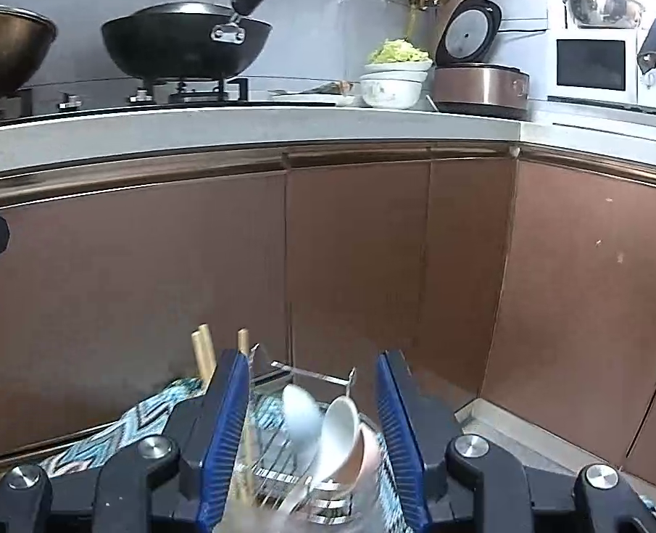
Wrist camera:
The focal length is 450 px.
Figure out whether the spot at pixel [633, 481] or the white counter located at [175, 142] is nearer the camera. The white counter located at [175, 142]
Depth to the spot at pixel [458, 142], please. Around 77.9 centimeters
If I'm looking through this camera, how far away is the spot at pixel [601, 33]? Around 107.4 centimeters
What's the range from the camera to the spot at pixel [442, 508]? Around 7.1 centimeters
